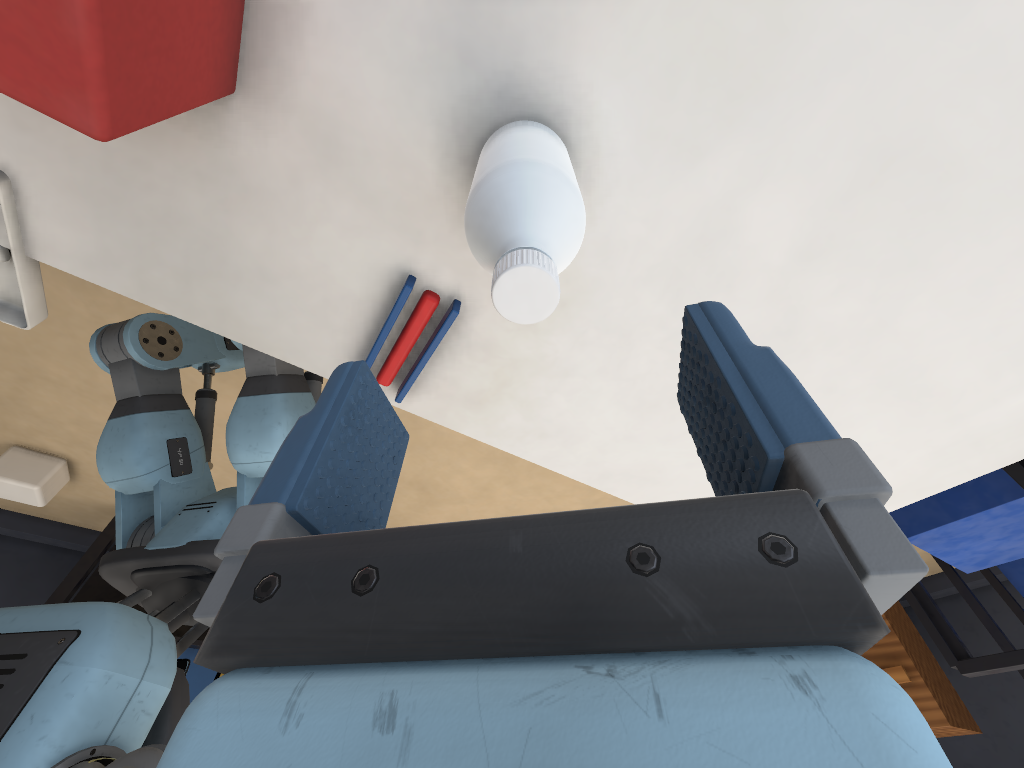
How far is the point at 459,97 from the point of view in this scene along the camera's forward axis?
288mm

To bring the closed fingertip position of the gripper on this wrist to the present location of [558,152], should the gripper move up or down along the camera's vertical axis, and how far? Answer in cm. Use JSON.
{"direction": "up", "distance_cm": 14.5}

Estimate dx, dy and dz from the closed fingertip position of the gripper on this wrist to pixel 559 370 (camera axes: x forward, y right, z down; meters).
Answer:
(0.330, 0.049, -0.014)

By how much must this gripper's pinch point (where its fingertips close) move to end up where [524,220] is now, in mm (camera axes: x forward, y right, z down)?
(74, 2, -81)

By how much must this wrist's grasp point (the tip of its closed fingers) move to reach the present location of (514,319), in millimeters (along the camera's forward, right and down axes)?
(64, -3, -30)

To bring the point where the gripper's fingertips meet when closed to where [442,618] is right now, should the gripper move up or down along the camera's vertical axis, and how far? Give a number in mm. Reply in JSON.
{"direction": "down", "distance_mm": 35}

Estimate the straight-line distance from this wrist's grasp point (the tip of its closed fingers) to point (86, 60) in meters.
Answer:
0.24

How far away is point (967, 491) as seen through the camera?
3.310 feet

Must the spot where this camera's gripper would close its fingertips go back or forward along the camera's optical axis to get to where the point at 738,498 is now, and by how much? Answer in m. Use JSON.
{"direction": "back", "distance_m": 0.070}

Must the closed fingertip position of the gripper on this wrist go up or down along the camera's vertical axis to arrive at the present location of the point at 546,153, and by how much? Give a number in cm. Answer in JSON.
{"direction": "up", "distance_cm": 13.4}

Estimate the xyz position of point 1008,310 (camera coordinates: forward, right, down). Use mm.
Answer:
(398, 487, -72)

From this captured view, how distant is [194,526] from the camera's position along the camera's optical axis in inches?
30.85

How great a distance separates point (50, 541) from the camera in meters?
2.46

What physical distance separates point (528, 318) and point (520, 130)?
0.525 ft

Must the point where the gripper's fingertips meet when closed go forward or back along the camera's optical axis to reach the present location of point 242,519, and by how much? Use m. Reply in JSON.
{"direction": "back", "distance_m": 0.045}

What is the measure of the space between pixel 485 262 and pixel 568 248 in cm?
4.7

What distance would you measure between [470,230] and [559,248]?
0.06 m

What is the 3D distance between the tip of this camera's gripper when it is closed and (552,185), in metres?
0.14

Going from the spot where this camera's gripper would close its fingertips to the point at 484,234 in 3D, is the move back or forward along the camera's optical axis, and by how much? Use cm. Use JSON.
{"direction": "forward", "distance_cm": 8.8}

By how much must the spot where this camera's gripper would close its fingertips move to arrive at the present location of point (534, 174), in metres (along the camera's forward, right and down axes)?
(0.084, 0.007, -0.110)
